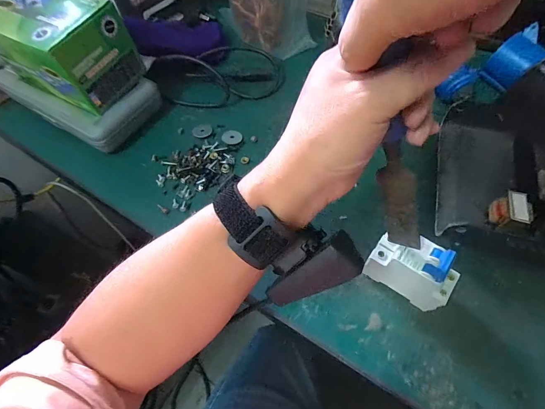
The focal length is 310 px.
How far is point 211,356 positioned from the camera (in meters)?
1.028

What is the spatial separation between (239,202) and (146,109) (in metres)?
0.339

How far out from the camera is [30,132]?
44.6cm

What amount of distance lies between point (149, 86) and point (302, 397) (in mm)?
557

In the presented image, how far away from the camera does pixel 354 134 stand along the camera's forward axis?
16.6 cm

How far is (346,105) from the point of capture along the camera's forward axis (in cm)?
16.3

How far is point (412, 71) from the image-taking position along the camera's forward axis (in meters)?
0.156

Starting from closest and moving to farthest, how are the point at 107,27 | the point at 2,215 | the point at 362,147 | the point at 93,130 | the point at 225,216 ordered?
the point at 362,147
the point at 225,216
the point at 107,27
the point at 93,130
the point at 2,215

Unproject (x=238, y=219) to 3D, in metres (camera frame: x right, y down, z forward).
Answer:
(-0.021, 0.010, 0.191)

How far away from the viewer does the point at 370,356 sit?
30.6 cm

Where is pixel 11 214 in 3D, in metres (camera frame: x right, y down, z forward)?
(-0.573, 0.021, 0.665)

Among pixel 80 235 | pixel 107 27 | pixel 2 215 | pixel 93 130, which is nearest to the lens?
pixel 107 27

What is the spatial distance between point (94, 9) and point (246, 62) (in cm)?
23.8

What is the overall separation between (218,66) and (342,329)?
41.2 cm

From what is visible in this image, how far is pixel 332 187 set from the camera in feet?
0.632

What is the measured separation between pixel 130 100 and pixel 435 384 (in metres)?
0.493

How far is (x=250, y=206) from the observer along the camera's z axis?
0.625 feet

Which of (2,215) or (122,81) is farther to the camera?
(2,215)

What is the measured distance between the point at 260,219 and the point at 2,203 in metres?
0.702

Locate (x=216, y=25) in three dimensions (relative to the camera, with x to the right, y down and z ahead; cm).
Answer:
(-10.7, -33.9, 59.1)

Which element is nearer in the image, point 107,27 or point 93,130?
point 107,27

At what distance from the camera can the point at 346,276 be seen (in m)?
0.209

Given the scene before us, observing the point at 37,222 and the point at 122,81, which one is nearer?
the point at 122,81
